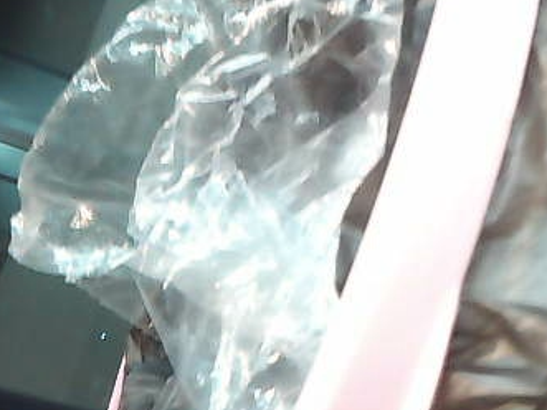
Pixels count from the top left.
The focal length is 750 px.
Question: How far does point <400, 343> sit from point <58, 108> in inches? Roughly is fine.
Answer: 7

Question: Range to point <194, 247> in inches? Roughly is fine.
Answer: 9

Question: Point <432, 283> or point <81, 242>: which one is nearer the camera?
Answer: point <432, 283>

Question: Is the camera closer to point <58, 108> than to point <400, 343>? Yes or no?
Answer: no

Question: So is point <508, 240> further from the camera than 6 in, would you say? Yes or no?
Answer: no

Question: Give an estimate of the distance between point <527, 169> and point <194, 247>. In inches, please. Roughly is fine.
Answer: 6

